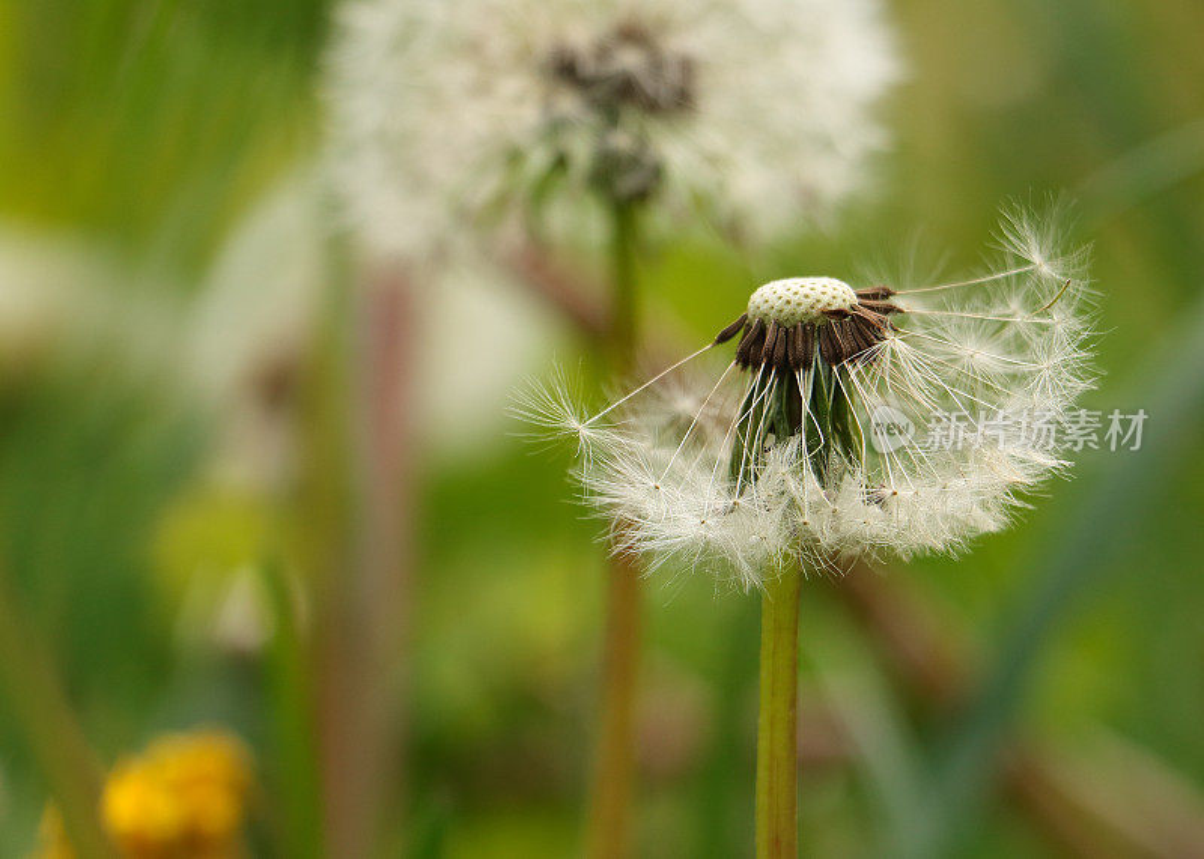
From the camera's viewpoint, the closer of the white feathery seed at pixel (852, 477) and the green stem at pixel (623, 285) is the white feathery seed.
